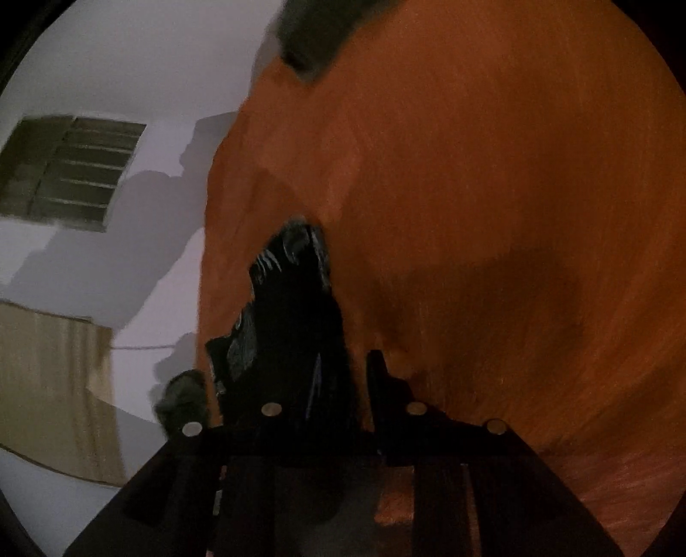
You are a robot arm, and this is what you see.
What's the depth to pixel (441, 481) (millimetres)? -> It's roughly 51 millimetres from the lens.
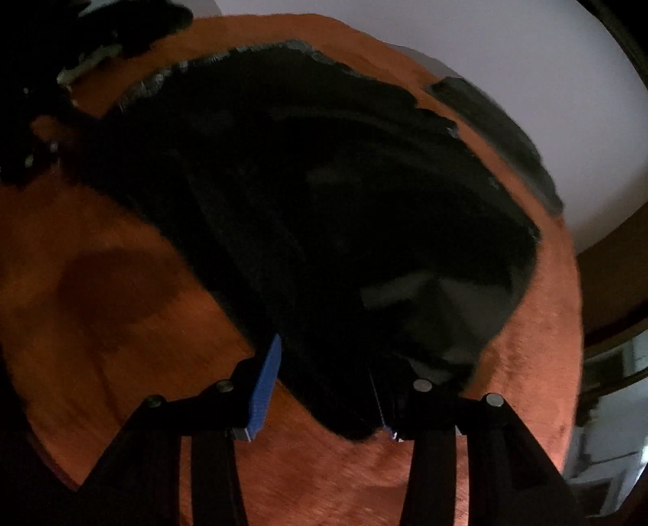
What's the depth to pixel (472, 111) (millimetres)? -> It's roughly 478 millimetres from the lens.
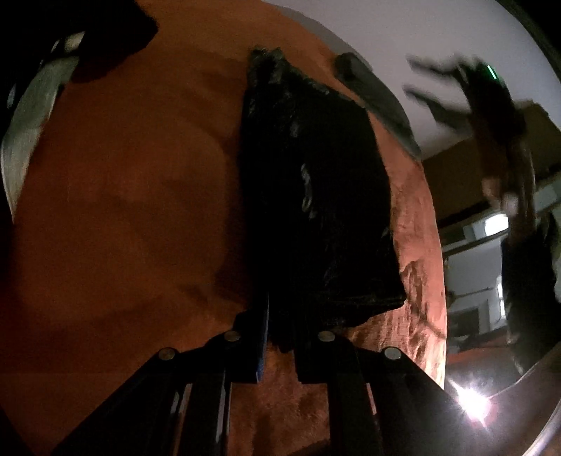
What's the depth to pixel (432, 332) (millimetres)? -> It's roughly 418 millimetres from the lens.
